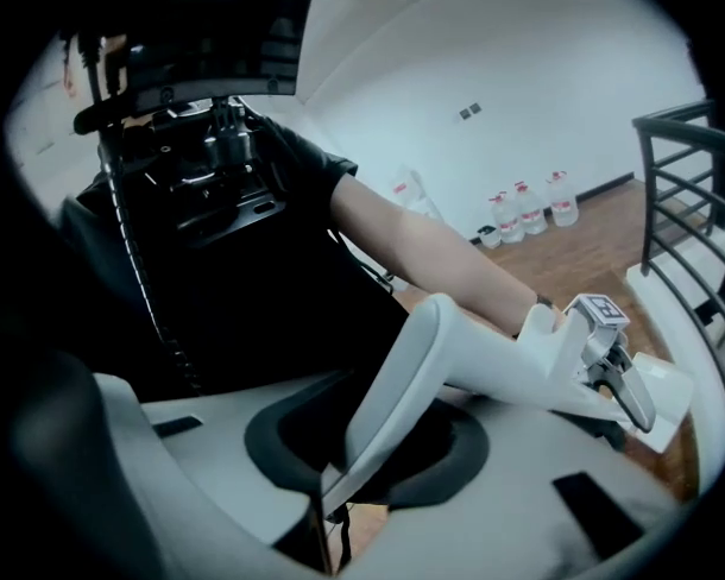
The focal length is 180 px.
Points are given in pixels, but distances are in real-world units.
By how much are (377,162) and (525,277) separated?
1.922 meters

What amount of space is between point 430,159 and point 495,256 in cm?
123.8

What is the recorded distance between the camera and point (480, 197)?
1.591m

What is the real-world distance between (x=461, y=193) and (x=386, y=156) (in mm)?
930

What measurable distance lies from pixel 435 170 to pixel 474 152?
0.455 metres

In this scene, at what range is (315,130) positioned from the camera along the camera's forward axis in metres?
1.607

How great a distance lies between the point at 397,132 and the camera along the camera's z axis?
147.1 cm

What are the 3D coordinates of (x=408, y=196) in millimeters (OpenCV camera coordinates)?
(479, -984, 1712)

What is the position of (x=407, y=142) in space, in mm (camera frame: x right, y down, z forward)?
(459, -1558, 1510)

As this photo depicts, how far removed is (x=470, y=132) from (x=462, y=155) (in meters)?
0.244

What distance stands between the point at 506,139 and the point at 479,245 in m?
1.223

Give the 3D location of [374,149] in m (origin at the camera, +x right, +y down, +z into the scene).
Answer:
(0.128, -1.575, 1.672)

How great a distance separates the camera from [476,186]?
60.38 inches

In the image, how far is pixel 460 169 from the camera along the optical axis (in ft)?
4.907

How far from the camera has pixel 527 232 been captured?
141.0 centimetres

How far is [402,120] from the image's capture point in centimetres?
136.9

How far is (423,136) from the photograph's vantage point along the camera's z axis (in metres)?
1.409

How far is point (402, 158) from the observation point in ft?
5.416
